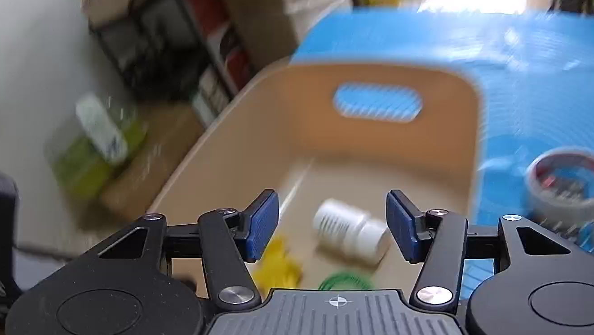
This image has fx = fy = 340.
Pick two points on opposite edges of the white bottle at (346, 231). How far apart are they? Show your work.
Real size ≈ 6.8 cm
Endpoints: (313, 218), (388, 249)
Size in pixels = √((388 - 313)² + (249 - 218)²) = 81 px
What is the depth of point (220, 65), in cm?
109.4
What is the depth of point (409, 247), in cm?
9.4
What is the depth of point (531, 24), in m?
0.442
